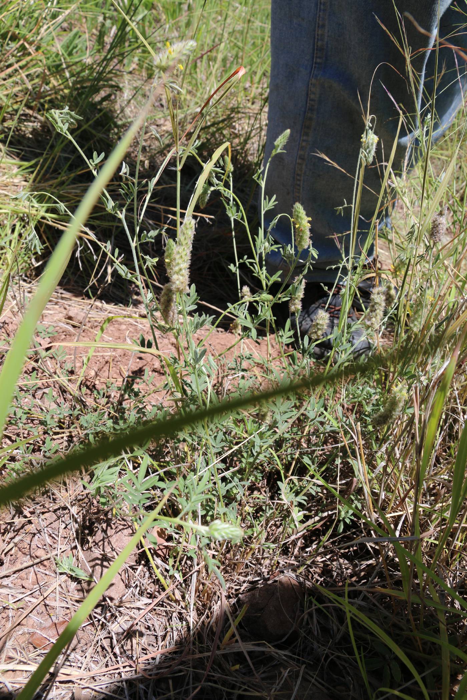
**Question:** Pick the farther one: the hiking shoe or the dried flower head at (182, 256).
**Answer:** the hiking shoe

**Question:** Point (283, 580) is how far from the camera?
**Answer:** around 600 millimeters

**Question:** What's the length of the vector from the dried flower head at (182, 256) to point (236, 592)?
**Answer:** around 293 millimeters

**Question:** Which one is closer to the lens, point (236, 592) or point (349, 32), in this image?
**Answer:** point (236, 592)

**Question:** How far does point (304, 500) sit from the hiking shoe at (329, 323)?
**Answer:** around 299 millimeters

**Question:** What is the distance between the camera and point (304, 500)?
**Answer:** around 635 millimeters

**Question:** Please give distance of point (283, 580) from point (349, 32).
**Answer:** around 539 millimeters

